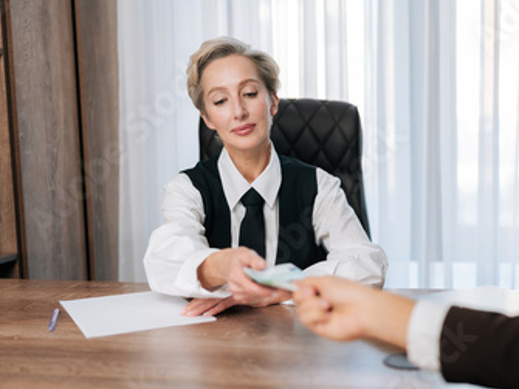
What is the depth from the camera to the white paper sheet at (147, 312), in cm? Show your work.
Opposite edges: (82, 333), (213, 317)
True size across the view ≈ 27.5 cm
Size in pixels = √((213 - 82)² + (333 - 317)²) = 132 px
Focal length ≈ 680 px
Distance = focal length × true size / size in pixels = 680 × 27.5 / 132 = 141.7 cm
